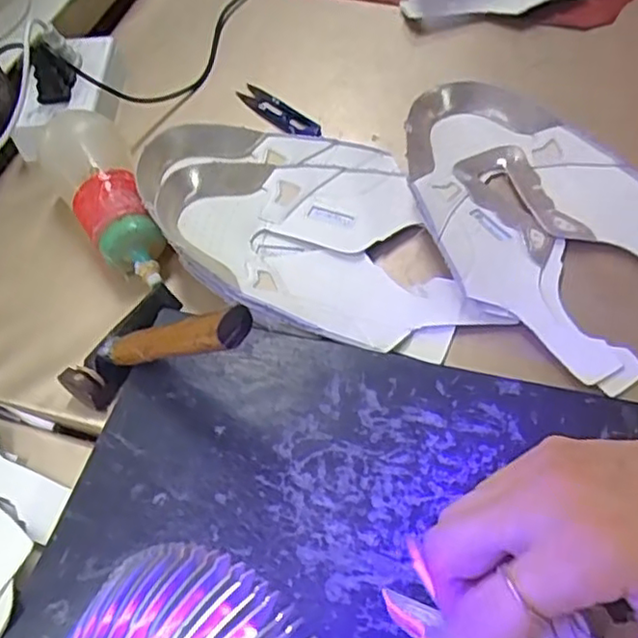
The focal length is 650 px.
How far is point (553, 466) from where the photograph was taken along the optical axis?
21.9 cm

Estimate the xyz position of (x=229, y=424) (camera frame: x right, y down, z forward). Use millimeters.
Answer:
(-53, 62, 387)

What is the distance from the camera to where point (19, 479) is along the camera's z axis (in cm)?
39.5

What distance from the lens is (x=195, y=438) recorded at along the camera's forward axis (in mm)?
383

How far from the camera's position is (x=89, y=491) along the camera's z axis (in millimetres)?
370

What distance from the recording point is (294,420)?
15.16 inches

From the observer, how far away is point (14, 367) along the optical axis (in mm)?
449

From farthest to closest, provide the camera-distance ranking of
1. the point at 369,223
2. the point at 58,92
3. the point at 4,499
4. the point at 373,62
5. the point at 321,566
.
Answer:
the point at 373,62 > the point at 58,92 > the point at 369,223 > the point at 4,499 > the point at 321,566

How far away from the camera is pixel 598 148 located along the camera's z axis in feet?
1.659

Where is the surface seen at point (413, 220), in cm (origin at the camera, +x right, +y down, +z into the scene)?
(6.8, -7.1, 47.1)

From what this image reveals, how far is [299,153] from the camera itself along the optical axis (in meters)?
0.520

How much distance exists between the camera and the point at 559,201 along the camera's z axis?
475 mm

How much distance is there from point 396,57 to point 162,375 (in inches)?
15.26

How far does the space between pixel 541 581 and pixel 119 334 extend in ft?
1.022

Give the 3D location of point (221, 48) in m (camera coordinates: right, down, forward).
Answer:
(-0.090, -0.248, 0.601)

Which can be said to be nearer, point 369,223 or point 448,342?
point 448,342

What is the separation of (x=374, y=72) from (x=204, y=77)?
0.154m

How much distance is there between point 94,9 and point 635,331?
59.4 centimetres

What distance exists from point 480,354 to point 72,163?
12.69 inches

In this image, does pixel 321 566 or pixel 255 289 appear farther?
pixel 255 289

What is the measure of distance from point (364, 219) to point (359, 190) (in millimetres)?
30

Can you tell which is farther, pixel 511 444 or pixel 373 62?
pixel 373 62

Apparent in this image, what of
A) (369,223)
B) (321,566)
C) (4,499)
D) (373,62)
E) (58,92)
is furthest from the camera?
(373,62)
